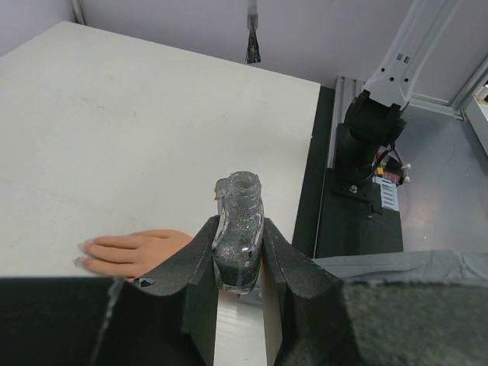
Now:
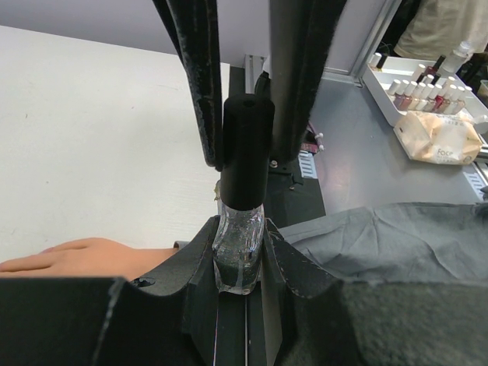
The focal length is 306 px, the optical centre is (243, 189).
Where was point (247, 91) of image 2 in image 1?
[335, 113]
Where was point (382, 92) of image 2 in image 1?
[487, 127]
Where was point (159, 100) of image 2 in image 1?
[248, 112]
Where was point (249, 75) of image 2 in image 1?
[339, 96]
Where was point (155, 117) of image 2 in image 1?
[242, 128]
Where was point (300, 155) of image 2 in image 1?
[383, 184]
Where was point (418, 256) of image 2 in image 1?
out of view
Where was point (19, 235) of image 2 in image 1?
[114, 216]
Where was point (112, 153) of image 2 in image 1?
[200, 156]
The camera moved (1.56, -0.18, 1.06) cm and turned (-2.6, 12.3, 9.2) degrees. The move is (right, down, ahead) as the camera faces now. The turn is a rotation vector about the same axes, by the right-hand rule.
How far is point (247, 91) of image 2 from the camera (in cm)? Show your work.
Match in image 1: (335, 113)
Lens distortion: small
With the camera's turn undone = (335, 113) rotated by (2.6, -12.3, -9.2) degrees = (254, 93)
Disparity in x = 254 - 247 = 7 px, too small to triangulate
Estimated depth ≈ 68.0 cm
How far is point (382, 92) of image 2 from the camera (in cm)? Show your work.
Match in image 1: (487, 127)
Lens distortion: small
With the camera's turn undone = (487, 127) rotated by (2.6, -12.3, -9.2) degrees = (384, 92)
Disparity in x = 384 - 382 = 2 px, too small to triangulate
Estimated depth ≈ 71.6 cm
